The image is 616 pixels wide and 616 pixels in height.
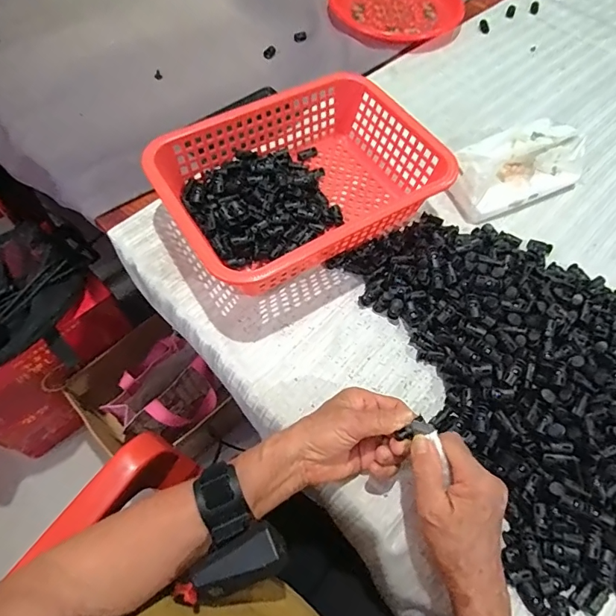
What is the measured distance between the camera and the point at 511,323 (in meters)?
0.430

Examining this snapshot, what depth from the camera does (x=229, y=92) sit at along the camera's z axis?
64.2 centimetres

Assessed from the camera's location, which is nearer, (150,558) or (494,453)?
(150,558)

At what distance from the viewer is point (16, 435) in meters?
0.757

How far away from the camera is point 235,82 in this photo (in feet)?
2.149

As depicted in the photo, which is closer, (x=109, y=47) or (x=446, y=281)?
(x=446, y=281)

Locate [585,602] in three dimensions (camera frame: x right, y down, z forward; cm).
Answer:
(22.2, 23.5, 35.6)

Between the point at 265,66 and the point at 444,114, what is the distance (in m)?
0.281

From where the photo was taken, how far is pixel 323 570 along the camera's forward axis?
485mm

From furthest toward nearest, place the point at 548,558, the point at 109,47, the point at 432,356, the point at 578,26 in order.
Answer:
1. the point at 578,26
2. the point at 109,47
3. the point at 432,356
4. the point at 548,558

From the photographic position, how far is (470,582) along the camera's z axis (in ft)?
1.052

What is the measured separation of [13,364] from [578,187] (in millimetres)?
819

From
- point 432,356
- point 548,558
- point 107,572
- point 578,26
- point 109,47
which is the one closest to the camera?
point 107,572

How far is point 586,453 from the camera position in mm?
380

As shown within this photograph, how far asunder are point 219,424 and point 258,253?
1.263 ft

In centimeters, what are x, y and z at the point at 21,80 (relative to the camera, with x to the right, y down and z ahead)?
(-39.3, -31.1, 60.9)

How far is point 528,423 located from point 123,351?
0.677m

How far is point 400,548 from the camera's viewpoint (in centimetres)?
37.6

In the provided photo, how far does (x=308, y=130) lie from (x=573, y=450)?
45.8 cm

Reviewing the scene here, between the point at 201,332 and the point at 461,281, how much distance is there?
10.79 inches

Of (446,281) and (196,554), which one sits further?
(446,281)

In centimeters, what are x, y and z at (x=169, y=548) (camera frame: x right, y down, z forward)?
(-10.6, 18.4, 34.0)

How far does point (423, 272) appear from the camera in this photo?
0.473 m
